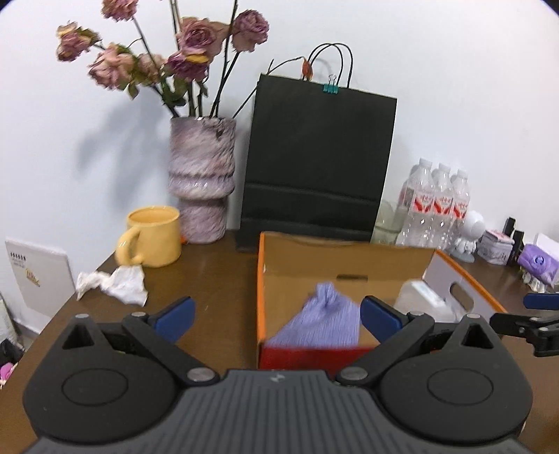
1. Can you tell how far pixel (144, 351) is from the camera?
Pixel (144, 351) has a depth from the camera of 7cm.
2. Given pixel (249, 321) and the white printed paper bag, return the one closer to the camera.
I don't see the white printed paper bag anywhere in the frame.
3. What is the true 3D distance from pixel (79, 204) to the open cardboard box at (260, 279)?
The vector from pixel (79, 204) to the open cardboard box at (260, 279) has a length of 63cm.
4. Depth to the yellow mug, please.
The camera is separated from the yellow mug by 38cm.
